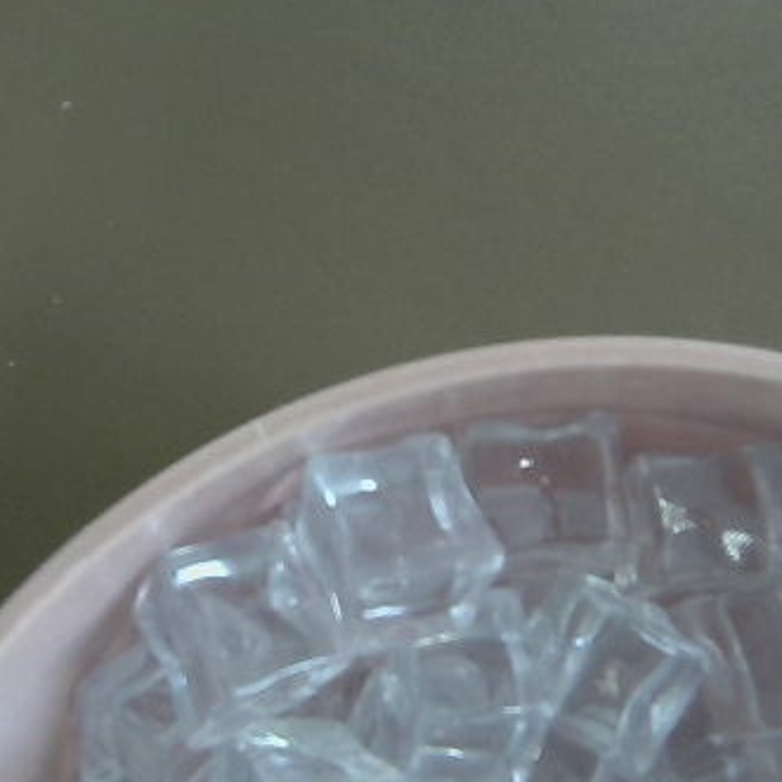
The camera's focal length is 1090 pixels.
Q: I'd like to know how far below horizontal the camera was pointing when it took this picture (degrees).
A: 88°
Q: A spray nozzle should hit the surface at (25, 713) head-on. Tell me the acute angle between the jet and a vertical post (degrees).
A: 79°
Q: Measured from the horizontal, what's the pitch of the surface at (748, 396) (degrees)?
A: 71°
